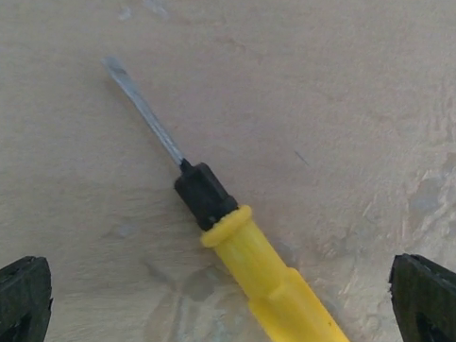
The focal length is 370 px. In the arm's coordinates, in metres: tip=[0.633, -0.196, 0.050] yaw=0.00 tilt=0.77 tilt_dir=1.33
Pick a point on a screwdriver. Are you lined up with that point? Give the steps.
Screwdriver: pixel (261, 272)
Where the gripper would land, going straight down: (202, 274)
Error right in the image ≈ 0.017 m
Error up in the image ≈ 0.000 m
Image right, in the arm's axes = (cos(yaw), sin(yaw)) = (cos(0.00), sin(0.00)) = (1.000, 0.000)
Image up, in the arm's axes = (-sin(yaw), cos(yaw)) = (0.000, 1.000)
Move = error right * image right + error up * image up = 0.017 * (1.000, 0.000) + 0.000 * (0.000, 1.000) = (0.017, 0.000) m
Target = tip + move = (0.633, -0.196) + (0.017, 0.000) = (0.650, -0.196) m
Distance to move = sqrt(0.017^2 + 0.000^2) = 0.017 m
Lined up (within 0.02 m)? 0.017 < 0.02, so yes
